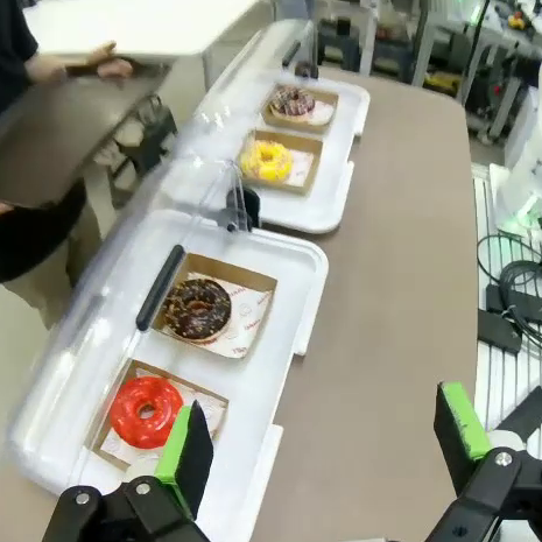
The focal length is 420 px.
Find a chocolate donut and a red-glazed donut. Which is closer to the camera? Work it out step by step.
Chocolate donut: pixel (197, 308), depth ≈ 56.3 cm
Red-glazed donut: pixel (148, 394), depth ≈ 47.9 cm
Depths: 47.9 < 56.3
Closer to the camera: red-glazed donut
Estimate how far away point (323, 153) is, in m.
0.777
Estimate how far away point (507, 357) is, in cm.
72.3
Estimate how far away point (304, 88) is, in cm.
87.8
